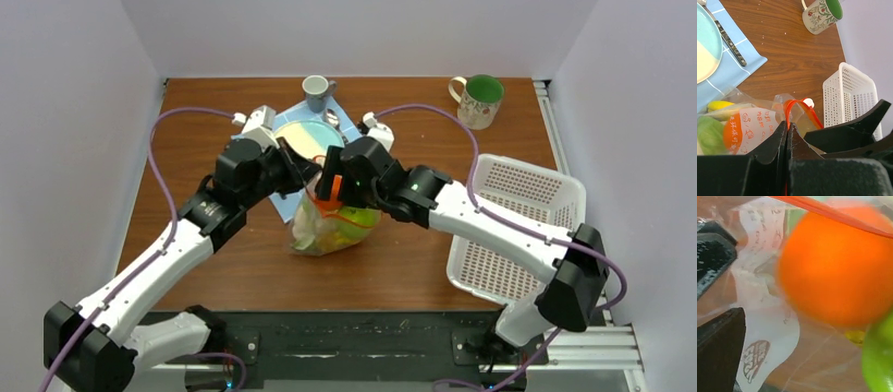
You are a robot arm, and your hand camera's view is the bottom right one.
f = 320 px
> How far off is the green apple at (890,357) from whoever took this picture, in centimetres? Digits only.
19.3
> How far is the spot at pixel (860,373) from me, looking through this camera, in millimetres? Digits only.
369
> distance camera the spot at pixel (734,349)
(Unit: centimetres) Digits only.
13.7
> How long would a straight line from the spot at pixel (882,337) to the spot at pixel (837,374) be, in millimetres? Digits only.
201
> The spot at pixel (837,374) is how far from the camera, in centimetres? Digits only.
38.6
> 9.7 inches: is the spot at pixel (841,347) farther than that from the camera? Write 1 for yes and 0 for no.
1
